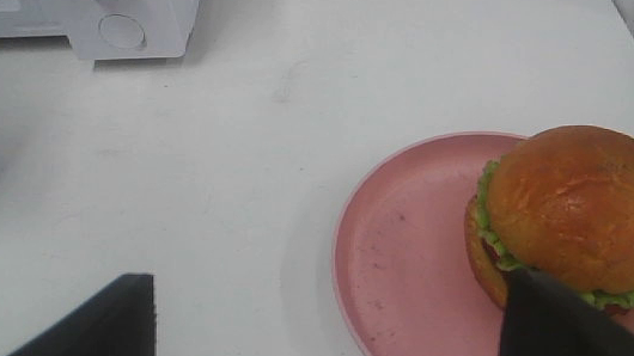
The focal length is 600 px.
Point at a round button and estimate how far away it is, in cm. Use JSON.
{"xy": [120, 30], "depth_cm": 49.2}
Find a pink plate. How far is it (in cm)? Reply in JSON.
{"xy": [420, 317], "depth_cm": 36.2}
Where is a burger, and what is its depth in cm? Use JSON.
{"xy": [583, 206], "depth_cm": 29.3}
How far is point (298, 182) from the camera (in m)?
0.442
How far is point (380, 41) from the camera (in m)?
0.545
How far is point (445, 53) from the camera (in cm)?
53.1
